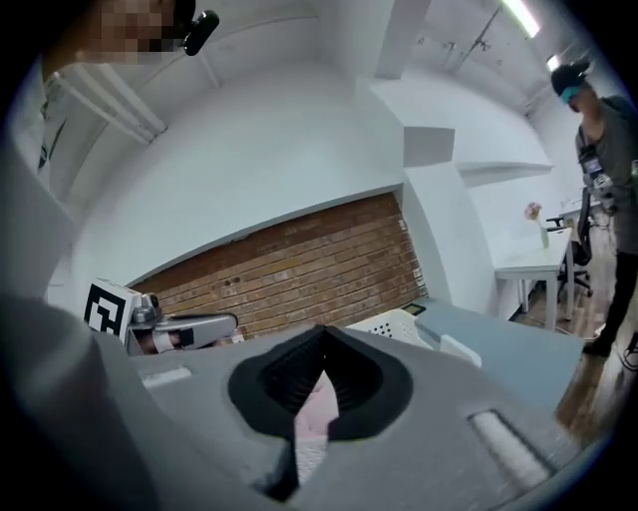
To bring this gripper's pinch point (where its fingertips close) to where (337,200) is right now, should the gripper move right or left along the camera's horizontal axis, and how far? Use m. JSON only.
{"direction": "right", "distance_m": 0.086}

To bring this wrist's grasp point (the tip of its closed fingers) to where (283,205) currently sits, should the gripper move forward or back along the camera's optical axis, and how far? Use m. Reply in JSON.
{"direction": "forward", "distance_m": 0.613}

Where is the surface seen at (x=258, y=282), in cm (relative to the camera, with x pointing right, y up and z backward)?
(-36.2, -18.4, -81.7)

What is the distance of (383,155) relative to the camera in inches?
29.76

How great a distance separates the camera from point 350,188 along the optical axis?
73.1 centimetres

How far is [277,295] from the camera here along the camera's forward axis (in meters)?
0.811

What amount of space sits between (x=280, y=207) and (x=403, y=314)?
2.212 ft

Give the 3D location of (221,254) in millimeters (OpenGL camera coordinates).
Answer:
(-616, -20, -831)

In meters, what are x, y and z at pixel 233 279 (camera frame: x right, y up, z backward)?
(-0.525, -0.174, -0.818)

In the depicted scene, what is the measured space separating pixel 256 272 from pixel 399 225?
89.2cm

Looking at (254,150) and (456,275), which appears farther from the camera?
(254,150)

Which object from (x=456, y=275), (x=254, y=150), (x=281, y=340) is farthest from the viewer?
(x=254, y=150)

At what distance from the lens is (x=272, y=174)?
2.418 ft

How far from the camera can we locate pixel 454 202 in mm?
663

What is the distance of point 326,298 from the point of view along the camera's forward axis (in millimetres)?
810

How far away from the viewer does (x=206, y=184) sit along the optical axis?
73.4 cm

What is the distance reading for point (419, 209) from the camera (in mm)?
693

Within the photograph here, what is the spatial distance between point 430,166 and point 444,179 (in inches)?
4.33

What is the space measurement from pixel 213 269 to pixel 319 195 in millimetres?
778

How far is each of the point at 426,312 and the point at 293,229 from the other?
816 millimetres

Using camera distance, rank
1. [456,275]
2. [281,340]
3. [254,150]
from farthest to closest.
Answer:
[254,150] → [456,275] → [281,340]

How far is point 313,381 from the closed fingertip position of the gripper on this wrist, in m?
0.043

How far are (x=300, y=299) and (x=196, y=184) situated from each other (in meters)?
0.954

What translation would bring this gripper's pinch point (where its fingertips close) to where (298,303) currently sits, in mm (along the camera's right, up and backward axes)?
(-123, -242, -700)

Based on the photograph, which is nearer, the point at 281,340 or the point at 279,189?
the point at 281,340

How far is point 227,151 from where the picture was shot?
29.77 inches
